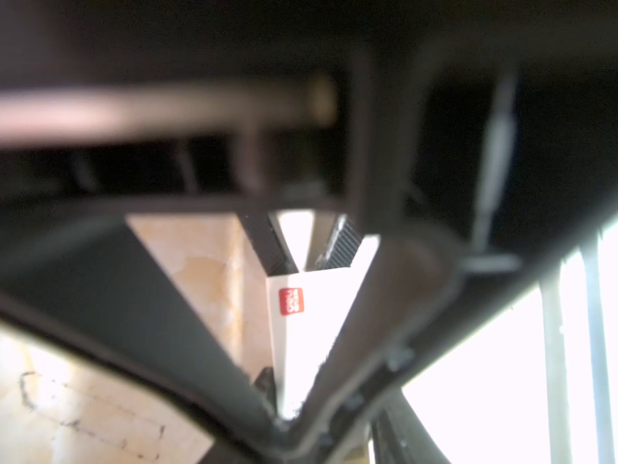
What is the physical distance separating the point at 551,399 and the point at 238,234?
0.459 ft

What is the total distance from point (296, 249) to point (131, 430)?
0.087 metres

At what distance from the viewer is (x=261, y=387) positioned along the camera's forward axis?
0.083 meters

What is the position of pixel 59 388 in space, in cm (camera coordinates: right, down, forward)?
(-9.2, 5.4, 10.3)

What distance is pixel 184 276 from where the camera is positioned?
4.12 inches

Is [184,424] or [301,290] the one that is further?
[184,424]

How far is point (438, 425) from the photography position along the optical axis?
0.101 m

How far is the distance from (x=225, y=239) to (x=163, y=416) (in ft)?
0.215

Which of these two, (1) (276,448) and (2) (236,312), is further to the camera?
(2) (236,312)

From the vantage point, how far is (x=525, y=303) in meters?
0.103

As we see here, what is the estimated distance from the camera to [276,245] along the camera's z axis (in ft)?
0.283

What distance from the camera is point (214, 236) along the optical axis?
0.105 meters

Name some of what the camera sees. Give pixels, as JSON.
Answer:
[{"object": "staple box", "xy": [309, 333]}]

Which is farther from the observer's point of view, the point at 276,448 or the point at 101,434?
the point at 101,434

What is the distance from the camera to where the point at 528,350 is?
0.102 meters

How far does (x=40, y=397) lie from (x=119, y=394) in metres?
0.028

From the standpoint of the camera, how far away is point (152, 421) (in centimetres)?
10.2

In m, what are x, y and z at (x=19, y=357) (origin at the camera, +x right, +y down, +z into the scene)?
(-0.106, 0.043, 0.104)
